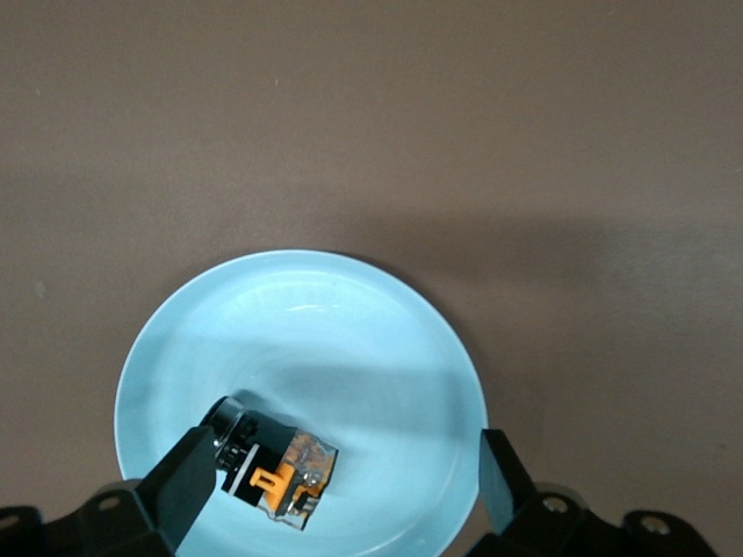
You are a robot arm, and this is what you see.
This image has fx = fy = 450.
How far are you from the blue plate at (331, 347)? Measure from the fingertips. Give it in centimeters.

7.4

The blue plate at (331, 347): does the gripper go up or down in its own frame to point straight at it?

up

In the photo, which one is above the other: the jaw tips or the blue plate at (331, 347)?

the blue plate at (331, 347)

